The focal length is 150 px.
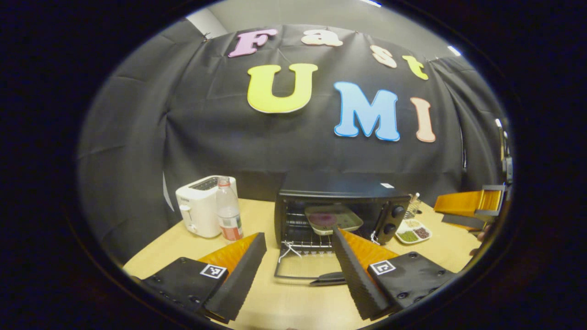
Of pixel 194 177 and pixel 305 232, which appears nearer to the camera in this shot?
pixel 305 232

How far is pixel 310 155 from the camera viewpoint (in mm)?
643

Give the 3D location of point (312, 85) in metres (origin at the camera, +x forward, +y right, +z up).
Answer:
(0.592, 0.093, 0.446)

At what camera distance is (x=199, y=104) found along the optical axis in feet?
1.953

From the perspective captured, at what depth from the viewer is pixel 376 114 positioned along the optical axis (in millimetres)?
591

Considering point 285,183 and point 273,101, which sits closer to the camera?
point 285,183

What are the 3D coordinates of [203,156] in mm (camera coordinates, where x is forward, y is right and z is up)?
(650, -459, 64)

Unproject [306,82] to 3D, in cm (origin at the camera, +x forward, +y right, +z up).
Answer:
(58.5, 6.2, 46.2)

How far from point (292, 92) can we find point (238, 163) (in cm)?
46.4

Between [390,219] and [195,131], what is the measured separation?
907 millimetres

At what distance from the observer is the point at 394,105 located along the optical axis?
57.5 cm

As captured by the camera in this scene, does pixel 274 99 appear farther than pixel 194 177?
No

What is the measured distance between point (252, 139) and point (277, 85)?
0.327 m

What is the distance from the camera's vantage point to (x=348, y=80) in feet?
1.898

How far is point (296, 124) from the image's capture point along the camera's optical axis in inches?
24.35

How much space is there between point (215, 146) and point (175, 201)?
1.673ft

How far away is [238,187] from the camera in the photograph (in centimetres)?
69.3

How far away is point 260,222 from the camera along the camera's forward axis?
505 millimetres

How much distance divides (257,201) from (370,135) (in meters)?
0.652

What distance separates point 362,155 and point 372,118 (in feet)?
0.719

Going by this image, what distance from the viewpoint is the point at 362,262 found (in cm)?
7.4

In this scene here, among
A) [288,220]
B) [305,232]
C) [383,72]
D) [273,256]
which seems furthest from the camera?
[383,72]

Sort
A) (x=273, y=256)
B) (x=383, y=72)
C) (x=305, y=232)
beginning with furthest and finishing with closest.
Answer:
(x=383, y=72), (x=305, y=232), (x=273, y=256)
